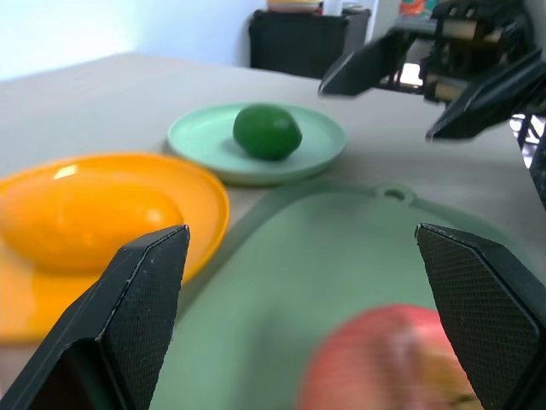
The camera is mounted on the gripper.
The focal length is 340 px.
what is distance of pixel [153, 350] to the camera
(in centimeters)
7.3 centimeters

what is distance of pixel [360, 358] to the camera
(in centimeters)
11.4 centimeters

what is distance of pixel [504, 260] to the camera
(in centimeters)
6.9 centimeters

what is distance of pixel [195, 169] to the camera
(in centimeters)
28.0 centimeters

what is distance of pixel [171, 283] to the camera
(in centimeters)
8.5 centimeters

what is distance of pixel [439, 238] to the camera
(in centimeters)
8.6 centimeters

